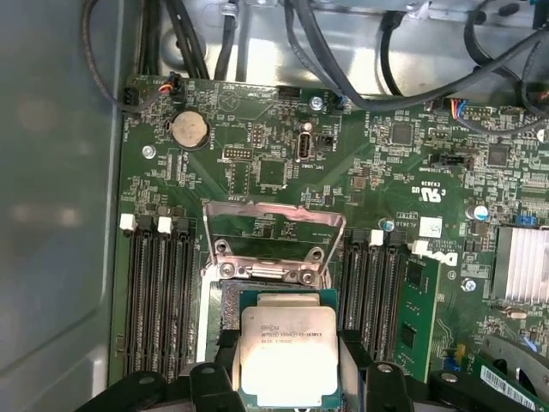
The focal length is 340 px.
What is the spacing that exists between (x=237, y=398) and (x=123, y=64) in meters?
0.183

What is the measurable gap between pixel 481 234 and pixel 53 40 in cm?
23.7

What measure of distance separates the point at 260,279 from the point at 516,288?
14.7 cm

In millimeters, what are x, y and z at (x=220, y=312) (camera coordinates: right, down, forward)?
(-31, 61, 201)

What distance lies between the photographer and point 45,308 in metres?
0.144

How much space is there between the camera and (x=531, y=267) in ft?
0.634

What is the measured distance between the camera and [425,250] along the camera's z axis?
0.597 feet

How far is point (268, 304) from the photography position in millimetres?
157

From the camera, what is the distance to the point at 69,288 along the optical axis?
161 millimetres

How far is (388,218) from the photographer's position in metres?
0.201

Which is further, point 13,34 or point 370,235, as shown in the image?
point 370,235

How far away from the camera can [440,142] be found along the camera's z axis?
19.9 centimetres

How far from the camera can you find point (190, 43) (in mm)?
203

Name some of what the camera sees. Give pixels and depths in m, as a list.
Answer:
- cpu cover (274,209): 0.198 m

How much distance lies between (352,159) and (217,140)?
3.11 inches

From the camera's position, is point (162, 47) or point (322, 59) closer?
point (322, 59)

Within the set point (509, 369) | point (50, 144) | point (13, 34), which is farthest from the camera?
point (509, 369)

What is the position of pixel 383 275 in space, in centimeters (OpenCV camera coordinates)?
(6.5, 3.8, 19.8)
